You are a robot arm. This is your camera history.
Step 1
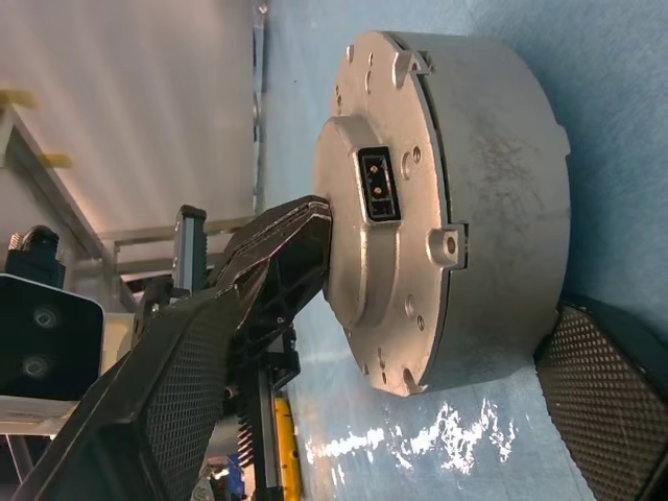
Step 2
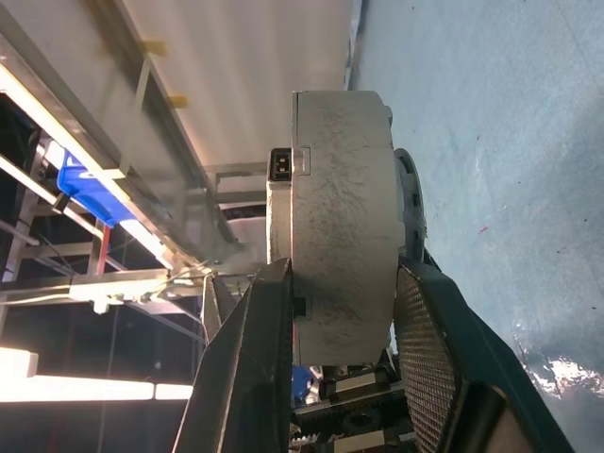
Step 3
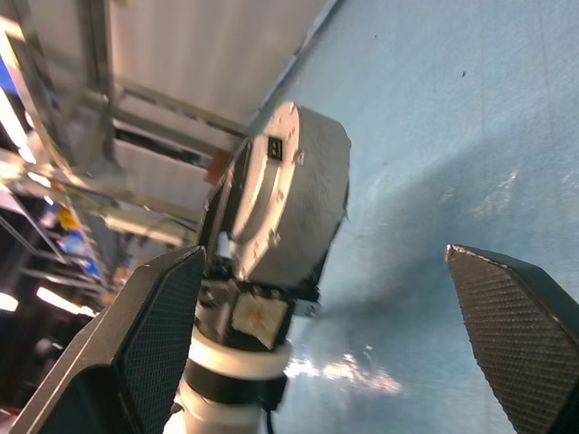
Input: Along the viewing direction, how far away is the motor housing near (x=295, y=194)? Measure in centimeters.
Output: 12.6 centimeters
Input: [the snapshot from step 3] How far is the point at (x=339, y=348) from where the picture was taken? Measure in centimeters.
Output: 26.1 centimeters
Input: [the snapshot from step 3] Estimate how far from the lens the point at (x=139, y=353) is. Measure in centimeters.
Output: 6.4 centimeters
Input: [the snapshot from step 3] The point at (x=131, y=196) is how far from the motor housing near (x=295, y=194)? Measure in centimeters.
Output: 88.0 centimeters
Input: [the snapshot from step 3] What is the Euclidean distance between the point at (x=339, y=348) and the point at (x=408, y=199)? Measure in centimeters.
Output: 11.9 centimeters
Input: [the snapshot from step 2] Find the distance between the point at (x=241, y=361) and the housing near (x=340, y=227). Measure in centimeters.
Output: 4.0 centimeters
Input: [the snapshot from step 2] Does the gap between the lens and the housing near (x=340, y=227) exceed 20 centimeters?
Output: No
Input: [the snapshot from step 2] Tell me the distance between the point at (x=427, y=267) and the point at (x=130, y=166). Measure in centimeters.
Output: 61.4 centimeters
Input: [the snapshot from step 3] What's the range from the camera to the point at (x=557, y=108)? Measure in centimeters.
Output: 16.5 centimeters
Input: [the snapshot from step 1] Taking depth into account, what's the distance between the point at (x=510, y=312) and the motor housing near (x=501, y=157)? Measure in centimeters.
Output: 2.8 centimeters
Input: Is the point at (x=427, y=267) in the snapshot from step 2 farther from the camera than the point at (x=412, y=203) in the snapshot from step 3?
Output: No
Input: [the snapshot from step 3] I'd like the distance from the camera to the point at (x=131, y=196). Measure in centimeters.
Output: 90.9 centimeters
